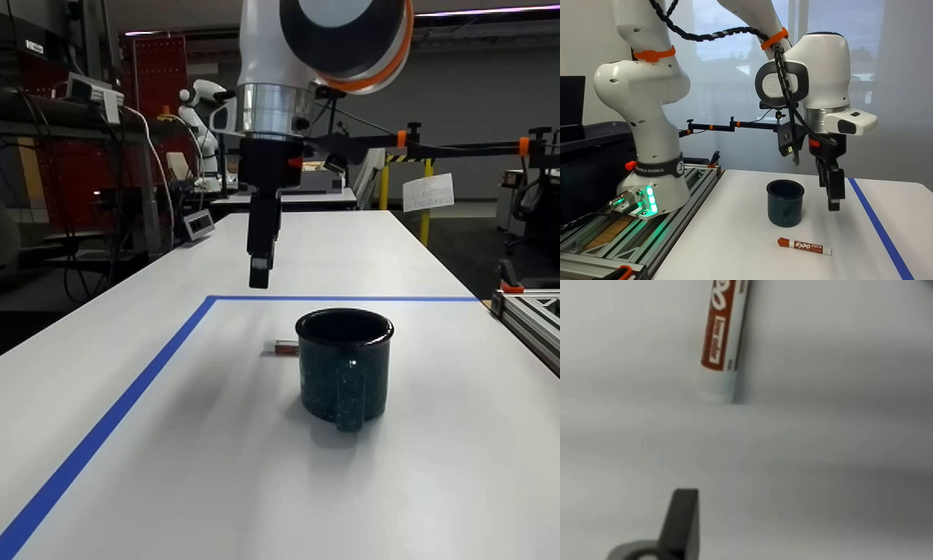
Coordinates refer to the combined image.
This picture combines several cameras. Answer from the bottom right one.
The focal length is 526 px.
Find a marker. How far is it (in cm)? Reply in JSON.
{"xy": [730, 297], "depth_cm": 23.4}
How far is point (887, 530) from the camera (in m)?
0.308
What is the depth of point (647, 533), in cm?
30.5
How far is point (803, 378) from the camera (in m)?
0.264
